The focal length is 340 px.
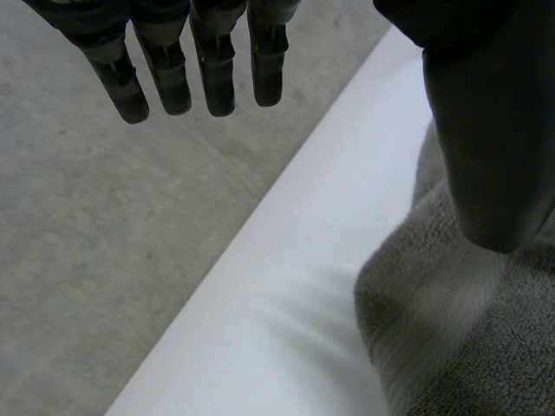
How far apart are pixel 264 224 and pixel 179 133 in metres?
0.216

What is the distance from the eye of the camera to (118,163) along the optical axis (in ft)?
1.781

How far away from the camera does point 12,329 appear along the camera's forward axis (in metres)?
0.481

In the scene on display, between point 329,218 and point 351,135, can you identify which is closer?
point 329,218

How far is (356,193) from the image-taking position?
41.2 centimetres

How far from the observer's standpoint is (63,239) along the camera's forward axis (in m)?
0.509

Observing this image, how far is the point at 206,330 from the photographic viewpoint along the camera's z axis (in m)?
0.462

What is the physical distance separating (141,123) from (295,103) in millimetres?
301

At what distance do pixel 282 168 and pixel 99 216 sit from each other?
336 millimetres

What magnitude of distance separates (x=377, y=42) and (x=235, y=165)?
1.536 feet

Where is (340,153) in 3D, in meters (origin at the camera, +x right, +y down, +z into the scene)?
(0.097, -0.089, 0.532)

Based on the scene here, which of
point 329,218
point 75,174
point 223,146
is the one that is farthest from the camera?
point 223,146

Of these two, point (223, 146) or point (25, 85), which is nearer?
point (25, 85)

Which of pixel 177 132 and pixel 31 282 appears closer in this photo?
pixel 31 282

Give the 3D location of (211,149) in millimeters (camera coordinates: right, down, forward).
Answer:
(-121, -111, 612)

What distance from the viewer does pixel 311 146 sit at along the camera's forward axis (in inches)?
25.54

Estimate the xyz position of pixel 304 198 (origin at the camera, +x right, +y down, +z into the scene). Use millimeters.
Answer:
(40, -19, 516)

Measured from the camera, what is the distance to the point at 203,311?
0.513 meters

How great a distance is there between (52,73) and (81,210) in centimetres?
20.8

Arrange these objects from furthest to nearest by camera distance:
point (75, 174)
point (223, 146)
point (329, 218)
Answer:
1. point (223, 146)
2. point (75, 174)
3. point (329, 218)

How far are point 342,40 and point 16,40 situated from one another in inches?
23.46

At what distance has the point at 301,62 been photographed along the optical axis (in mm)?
699

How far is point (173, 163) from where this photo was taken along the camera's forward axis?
1.911 feet
